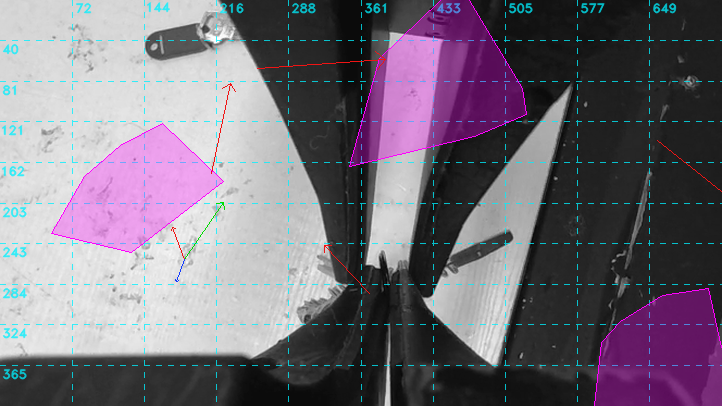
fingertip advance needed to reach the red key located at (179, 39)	23 cm
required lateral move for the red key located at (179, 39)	left
